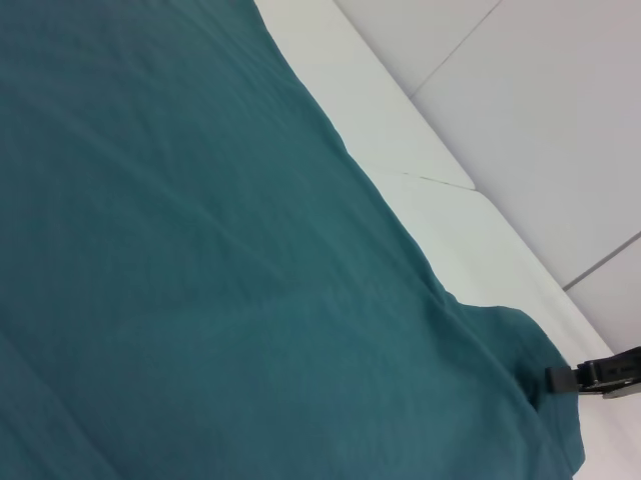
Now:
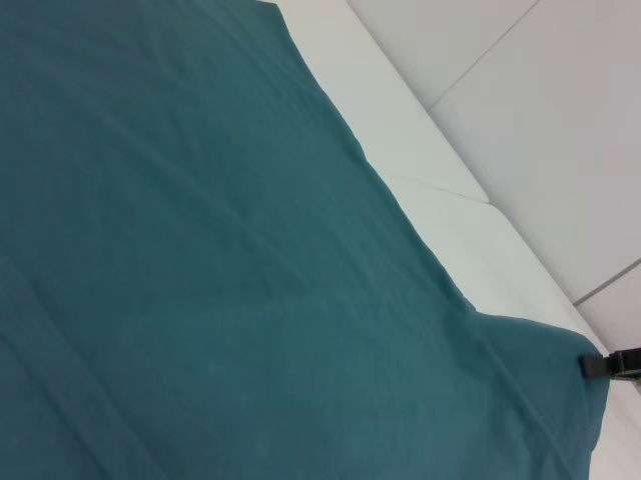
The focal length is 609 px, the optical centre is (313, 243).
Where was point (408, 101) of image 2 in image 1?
[390, 89]
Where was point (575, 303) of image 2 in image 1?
[564, 287]
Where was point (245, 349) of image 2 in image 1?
[222, 356]
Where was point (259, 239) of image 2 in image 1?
[236, 240]
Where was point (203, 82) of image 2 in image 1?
[174, 79]
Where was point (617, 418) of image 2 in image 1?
[610, 402]
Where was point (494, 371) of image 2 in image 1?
[482, 363]
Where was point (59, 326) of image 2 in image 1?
[19, 345]
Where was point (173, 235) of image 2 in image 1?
[143, 241]
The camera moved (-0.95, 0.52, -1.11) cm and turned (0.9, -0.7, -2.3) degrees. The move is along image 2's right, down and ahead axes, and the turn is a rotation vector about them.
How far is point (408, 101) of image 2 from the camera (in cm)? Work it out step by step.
Same point in image 1: (390, 89)
Lens distortion: small
Without the rotation = (390, 89) rotated by (-0.9, 0.7, 2.3) degrees = (403, 102)
Shift in x = 403 − 408 = -5 px, too small to triangulate
Depth by eye ≈ 93.8 cm
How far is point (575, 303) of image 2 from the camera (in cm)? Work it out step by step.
Same point in image 1: (564, 287)
Lens distortion: small
Without the rotation = (564, 287) rotated by (-0.9, 0.7, 2.3) degrees = (571, 307)
Shift in x = 571 − 575 = -4 px, too small to triangulate
Depth by eye ≈ 84.0 cm
